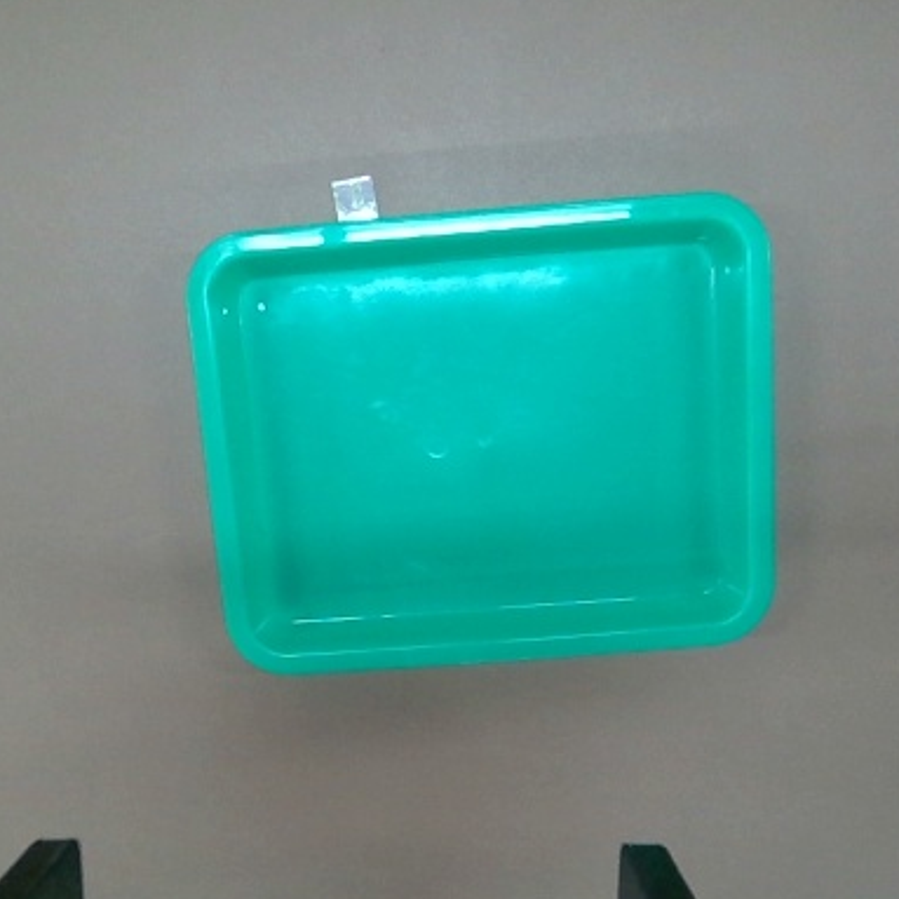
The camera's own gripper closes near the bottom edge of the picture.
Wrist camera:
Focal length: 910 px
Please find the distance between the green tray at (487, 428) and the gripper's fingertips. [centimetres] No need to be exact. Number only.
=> 41
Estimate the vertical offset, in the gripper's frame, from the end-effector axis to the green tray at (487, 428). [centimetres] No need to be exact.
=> up 8
